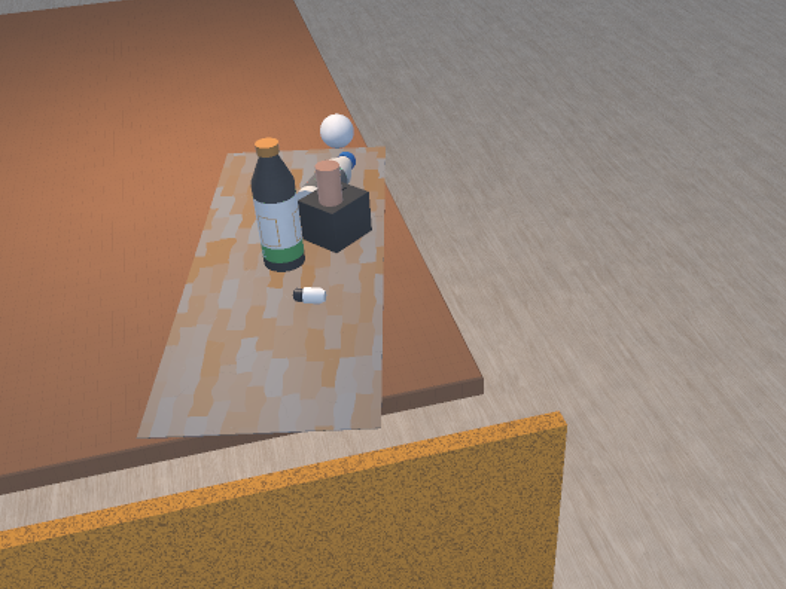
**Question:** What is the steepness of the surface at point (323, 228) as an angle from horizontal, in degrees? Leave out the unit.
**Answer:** 90

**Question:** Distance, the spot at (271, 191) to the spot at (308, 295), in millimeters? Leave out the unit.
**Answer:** 143

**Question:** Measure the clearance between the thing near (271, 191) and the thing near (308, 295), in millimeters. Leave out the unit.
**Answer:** 66

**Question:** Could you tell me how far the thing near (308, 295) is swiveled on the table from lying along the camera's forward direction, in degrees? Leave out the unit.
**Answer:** 79

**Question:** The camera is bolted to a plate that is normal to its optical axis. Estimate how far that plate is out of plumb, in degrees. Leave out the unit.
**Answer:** 35

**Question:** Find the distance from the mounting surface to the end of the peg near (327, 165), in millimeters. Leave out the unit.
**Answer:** 54

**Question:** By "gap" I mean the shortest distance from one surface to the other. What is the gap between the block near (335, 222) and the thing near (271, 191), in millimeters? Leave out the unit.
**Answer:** 27

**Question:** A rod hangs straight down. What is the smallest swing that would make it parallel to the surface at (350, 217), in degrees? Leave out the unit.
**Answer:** 0

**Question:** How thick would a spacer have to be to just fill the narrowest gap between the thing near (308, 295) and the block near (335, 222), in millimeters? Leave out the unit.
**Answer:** 107

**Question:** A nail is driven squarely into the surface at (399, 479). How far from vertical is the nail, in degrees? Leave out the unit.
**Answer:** 90

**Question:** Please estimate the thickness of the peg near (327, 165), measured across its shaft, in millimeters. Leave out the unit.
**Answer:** 33

